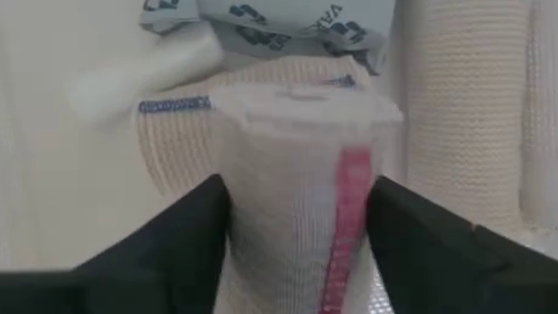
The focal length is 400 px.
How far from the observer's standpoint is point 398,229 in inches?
3.37

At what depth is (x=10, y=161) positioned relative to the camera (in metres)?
0.190

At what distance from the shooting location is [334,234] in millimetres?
91

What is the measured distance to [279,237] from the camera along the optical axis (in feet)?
0.300

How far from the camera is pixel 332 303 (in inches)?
3.88

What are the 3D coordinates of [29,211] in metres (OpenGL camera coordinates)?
(-0.129, -0.028, -0.195)

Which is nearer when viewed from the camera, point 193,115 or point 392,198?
point 392,198

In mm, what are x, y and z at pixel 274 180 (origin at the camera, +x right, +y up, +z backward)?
(-1, -5, -86)

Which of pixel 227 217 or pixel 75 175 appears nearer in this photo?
pixel 227 217

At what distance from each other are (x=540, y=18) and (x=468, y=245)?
6.22 inches

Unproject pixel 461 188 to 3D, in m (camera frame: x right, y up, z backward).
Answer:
(0.089, -0.015, -0.199)

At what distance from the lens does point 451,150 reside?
199 mm

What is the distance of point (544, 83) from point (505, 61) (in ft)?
0.073

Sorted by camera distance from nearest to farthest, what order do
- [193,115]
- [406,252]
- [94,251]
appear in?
[406,252]
[193,115]
[94,251]

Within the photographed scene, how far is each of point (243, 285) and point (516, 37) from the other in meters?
0.163

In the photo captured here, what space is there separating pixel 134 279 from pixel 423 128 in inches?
7.35

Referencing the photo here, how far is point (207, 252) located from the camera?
0.084 m

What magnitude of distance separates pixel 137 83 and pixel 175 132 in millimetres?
39

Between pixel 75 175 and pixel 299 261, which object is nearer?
pixel 299 261

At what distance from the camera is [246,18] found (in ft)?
0.542

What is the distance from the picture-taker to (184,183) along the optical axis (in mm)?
168

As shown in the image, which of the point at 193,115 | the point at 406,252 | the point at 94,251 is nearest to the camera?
the point at 406,252
